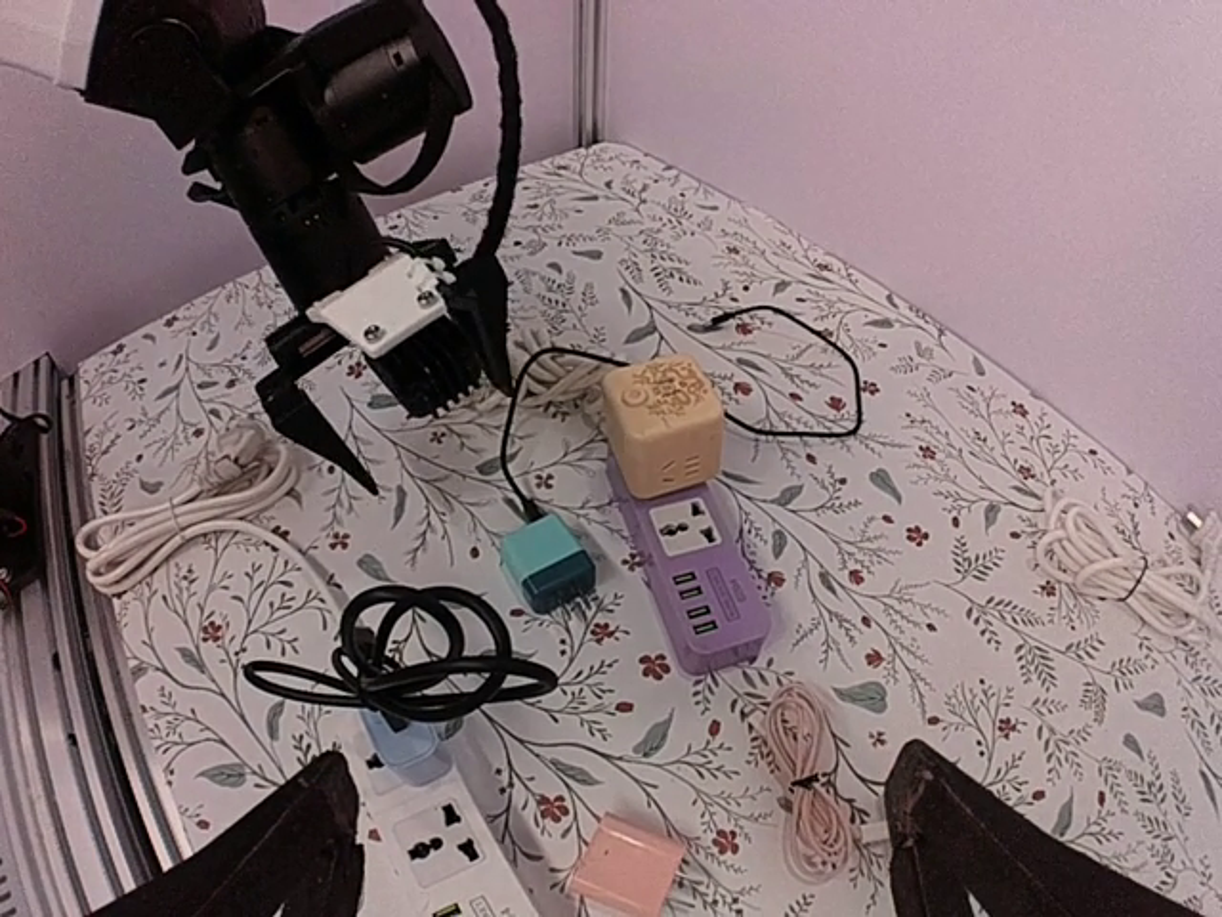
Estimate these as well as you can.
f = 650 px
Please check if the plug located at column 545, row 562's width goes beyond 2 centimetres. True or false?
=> true
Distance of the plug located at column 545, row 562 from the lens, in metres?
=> 0.356 metres
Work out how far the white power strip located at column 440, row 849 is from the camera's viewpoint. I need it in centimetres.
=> 25.1 centimetres
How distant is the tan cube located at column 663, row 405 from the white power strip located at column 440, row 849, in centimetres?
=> 24.9 centimetres
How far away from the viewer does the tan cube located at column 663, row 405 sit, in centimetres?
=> 34.7 centimetres
